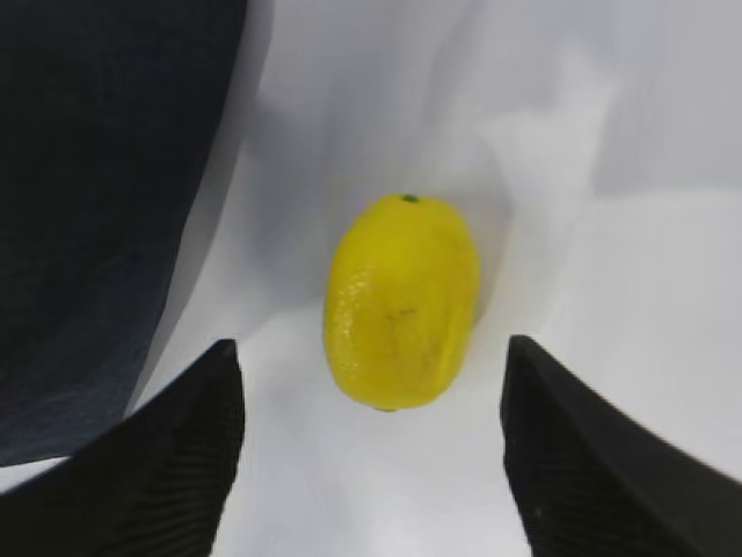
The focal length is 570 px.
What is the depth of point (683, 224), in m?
0.175
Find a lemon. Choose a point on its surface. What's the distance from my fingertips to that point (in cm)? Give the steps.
Where the fingertips would meet: at (368, 376), depth ≈ 12.1 cm
Lemon: at (400, 304), depth ≈ 17.0 cm
Forward = object depth − fingertip depth = 17.0 − 12.1 = 4.9 cm
Right of the fingertips ≈ 0.9 cm
Down from the fingertips ≈ -1.1 cm
Distance = √(forward² + right² + down²) = √(4.9² + 0.9² + (-1.1)²) = 5.1 cm
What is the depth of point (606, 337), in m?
0.186
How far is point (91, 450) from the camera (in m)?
0.078
